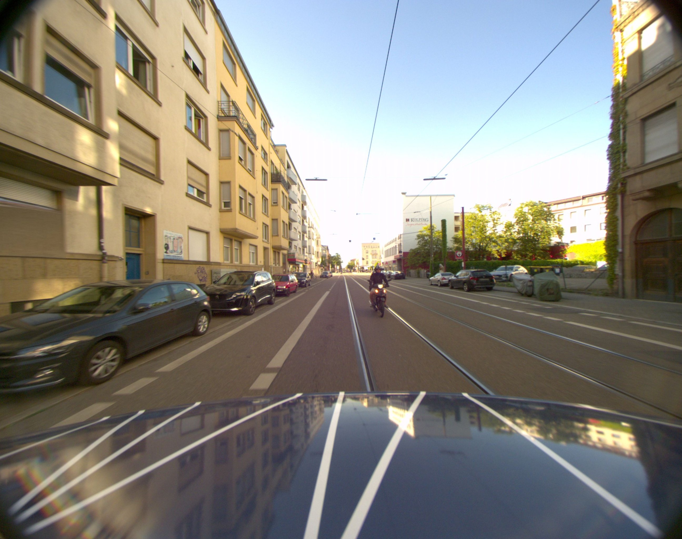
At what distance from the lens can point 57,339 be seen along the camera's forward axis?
10.6 feet

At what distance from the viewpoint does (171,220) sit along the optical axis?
1039 cm

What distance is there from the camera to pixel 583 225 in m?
48.9

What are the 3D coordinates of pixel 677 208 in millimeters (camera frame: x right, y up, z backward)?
(12560, 2366, -8972)

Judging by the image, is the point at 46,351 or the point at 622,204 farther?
the point at 622,204

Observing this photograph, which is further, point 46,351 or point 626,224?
point 626,224

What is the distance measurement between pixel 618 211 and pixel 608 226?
2.42ft

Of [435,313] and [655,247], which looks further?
[655,247]

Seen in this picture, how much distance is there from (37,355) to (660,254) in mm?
18115

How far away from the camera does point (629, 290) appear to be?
1059 cm

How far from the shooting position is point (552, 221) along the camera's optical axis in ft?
140

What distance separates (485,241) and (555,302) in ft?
129

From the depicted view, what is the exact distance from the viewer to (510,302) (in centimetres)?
1188

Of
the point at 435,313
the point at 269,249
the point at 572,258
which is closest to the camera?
the point at 435,313

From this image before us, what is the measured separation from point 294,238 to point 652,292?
3091 cm

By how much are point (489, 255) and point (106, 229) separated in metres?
51.4

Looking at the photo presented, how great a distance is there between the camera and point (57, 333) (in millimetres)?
3334

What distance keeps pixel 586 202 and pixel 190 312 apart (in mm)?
71483

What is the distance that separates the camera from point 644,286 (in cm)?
1026

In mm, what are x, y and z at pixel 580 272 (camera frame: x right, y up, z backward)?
(23655, -55, -23830)

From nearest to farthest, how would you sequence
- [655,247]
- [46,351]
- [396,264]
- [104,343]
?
[46,351] → [104,343] → [655,247] → [396,264]

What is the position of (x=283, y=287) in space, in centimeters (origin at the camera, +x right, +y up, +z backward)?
(-365, -92, -1483)

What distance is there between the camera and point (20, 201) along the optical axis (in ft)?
18.6
